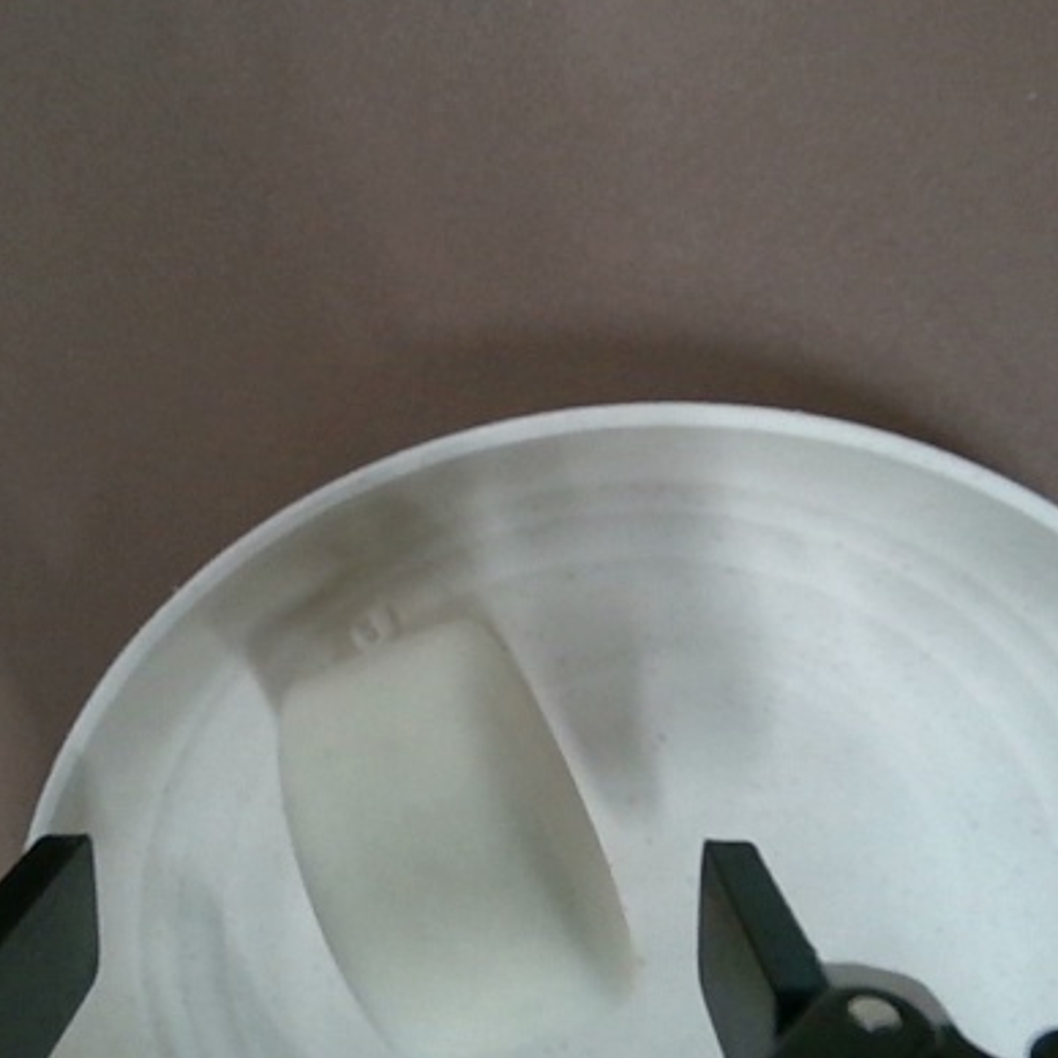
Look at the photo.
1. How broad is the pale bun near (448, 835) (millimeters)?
Somewhere near 43 mm.
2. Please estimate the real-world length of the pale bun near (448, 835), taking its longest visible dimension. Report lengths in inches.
Around 2.5 in long.
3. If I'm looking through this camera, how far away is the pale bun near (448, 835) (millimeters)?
150 mm or so.
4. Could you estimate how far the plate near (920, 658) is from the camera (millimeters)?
It's roughly 164 mm from the lens.
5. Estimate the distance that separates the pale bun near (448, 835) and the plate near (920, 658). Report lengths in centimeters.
~7.8 cm
